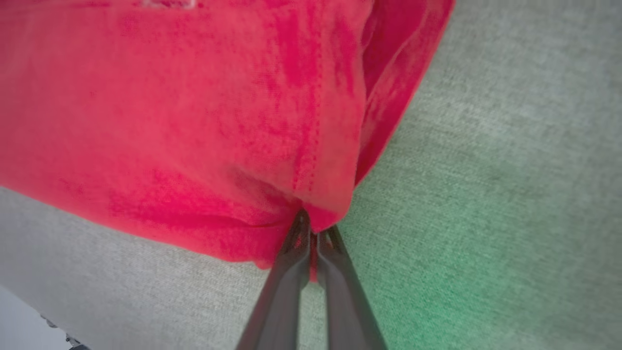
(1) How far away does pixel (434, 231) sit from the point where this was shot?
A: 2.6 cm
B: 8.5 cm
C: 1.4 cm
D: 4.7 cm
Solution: B: 8.5 cm
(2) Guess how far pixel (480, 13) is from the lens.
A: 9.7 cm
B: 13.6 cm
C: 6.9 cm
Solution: C: 6.9 cm
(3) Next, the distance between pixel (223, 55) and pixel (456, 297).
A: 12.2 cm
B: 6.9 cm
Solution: A: 12.2 cm
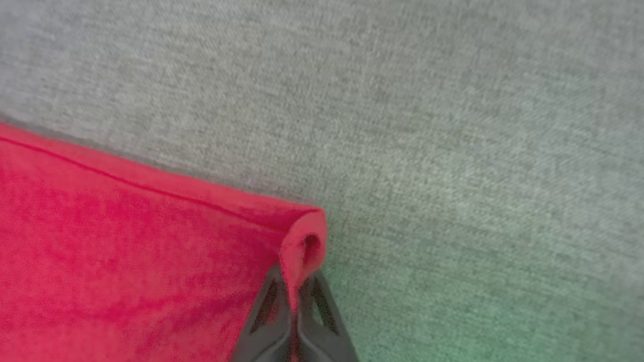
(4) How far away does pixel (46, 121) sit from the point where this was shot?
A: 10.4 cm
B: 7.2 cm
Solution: A: 10.4 cm
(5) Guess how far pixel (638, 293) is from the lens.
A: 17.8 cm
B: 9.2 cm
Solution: B: 9.2 cm
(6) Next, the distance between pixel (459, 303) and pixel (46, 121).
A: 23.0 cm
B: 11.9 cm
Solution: B: 11.9 cm
